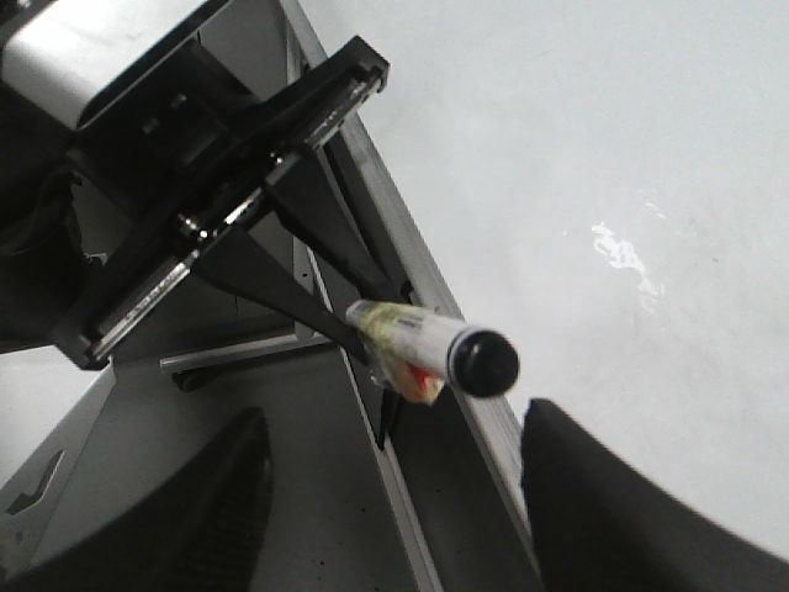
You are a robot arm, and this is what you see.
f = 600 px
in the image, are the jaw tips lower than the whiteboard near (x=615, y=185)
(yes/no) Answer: Yes.
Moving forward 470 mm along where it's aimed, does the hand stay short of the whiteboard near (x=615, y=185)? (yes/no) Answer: no
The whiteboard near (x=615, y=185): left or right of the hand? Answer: It's right for the whiteboard near (x=615, y=185).
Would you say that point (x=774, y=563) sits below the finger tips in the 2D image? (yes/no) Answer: Yes.
